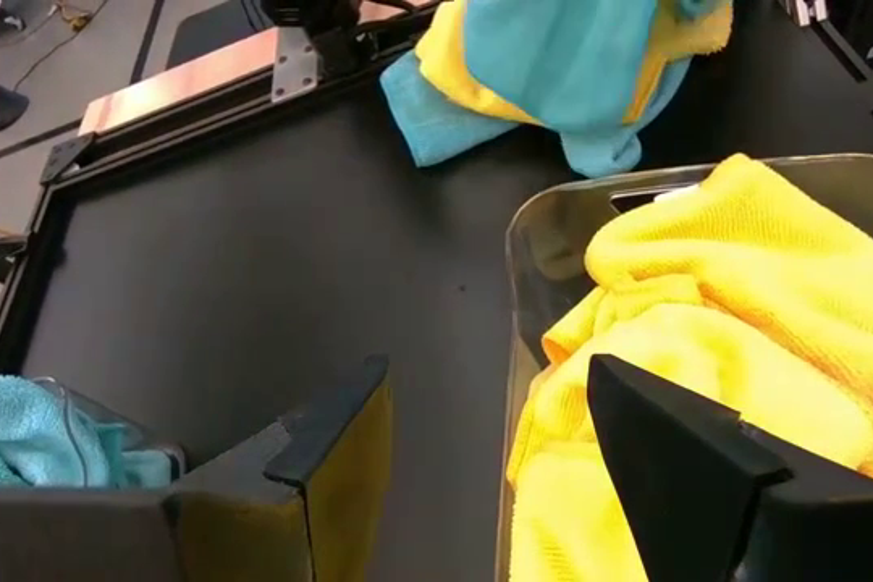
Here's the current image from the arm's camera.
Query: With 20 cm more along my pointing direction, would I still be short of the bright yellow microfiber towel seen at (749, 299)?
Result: No.
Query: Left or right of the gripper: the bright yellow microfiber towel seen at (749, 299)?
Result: Right.
